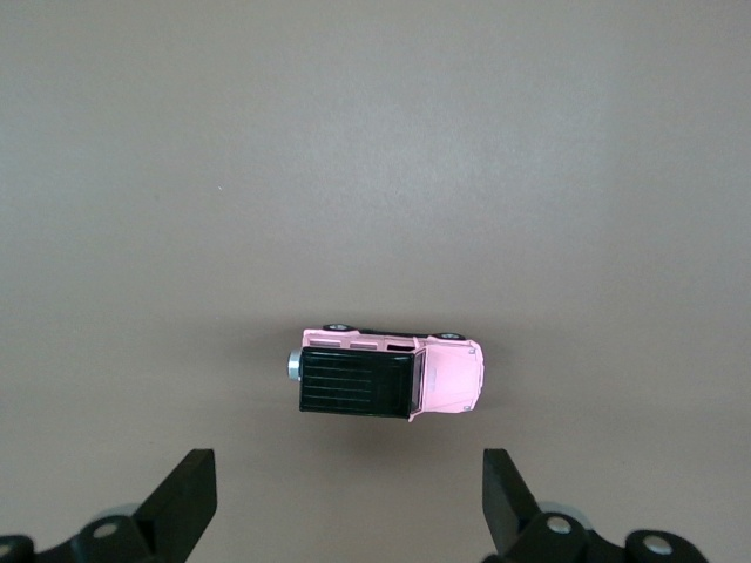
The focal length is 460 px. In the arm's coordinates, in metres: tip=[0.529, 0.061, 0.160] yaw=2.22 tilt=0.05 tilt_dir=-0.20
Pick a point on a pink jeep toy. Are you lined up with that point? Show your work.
Pink jeep toy: pixel (350, 370)
Where the gripper would land: (370, 362)
Offset right in the image ≈ -0.013 m
Offset up in the image ≈ -0.005 m
Image right, in the arm's axes = (cos(yaw), sin(yaw)) = (cos(2.22), sin(2.22)) = (-0.605, 0.797)
Image up, in the arm's axes = (-sin(yaw), cos(yaw)) = (-0.797, -0.605)
Move = offset right × image right + offset up × image up = -0.013 × (-0.605, 0.797) + (-0.005) × (-0.797, -0.605) = (0.012, -0.007) m
Target = tip + move = (0.529, 0.061) + (0.012, -0.007) = (0.541, 0.054) m
Distance to move = √(0.012² + (-0.007)²) = 0.014 m
Lined up (within 0.02 m)? 0.014 < 0.02, so yes
